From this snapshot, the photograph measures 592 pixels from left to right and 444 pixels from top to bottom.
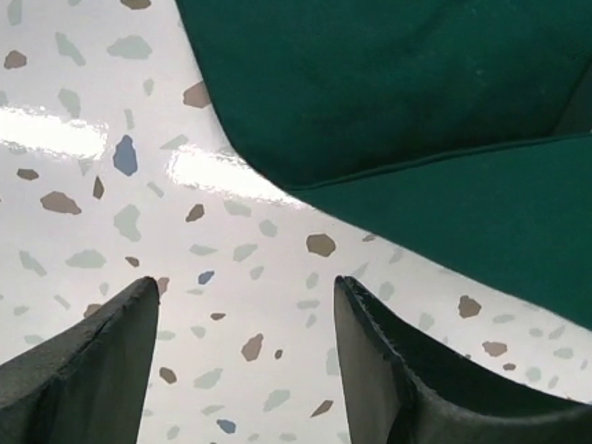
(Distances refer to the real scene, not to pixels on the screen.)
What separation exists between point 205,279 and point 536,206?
201 mm

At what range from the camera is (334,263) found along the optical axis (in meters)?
0.329

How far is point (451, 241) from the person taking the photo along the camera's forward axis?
1.083ft

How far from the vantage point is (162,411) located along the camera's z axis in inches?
13.62

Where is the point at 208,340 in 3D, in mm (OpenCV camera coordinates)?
(-54, 73, 332)

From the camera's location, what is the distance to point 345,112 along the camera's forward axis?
29.2cm

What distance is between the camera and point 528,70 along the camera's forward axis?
0.302m

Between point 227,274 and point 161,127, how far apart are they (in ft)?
0.312

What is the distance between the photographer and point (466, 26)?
0.937 feet

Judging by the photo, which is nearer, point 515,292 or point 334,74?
point 334,74

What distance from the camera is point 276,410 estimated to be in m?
0.364

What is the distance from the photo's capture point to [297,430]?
14.73 inches

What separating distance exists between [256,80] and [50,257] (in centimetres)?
14.9

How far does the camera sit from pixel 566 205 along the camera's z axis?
0.323m

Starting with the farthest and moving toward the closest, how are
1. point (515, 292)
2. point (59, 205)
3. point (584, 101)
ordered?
point (515, 292), point (584, 101), point (59, 205)

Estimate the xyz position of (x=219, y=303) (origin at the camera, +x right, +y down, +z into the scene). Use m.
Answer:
(-0.047, 0.049, 0.324)

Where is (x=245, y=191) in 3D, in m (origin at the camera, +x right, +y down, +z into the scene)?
(-0.029, -0.017, 0.299)

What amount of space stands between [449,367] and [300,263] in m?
0.238

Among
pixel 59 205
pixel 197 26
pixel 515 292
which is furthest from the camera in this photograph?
pixel 515 292

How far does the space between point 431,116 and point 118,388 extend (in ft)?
0.798

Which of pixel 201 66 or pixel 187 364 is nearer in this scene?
pixel 201 66

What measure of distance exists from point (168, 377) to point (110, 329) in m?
0.249

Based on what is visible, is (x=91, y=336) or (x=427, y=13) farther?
(x=427, y=13)
